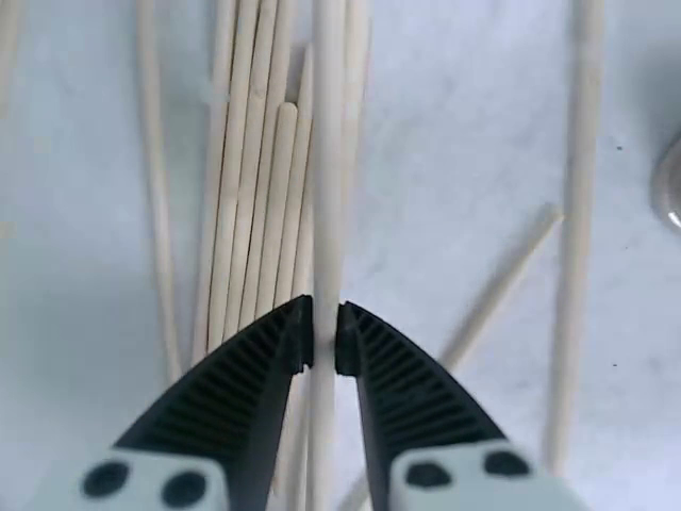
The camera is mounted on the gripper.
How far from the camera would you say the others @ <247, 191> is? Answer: Around 16.2 cm.
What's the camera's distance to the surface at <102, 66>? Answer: Around 15.3 cm.
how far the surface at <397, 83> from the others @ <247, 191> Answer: Around 6.0 cm.
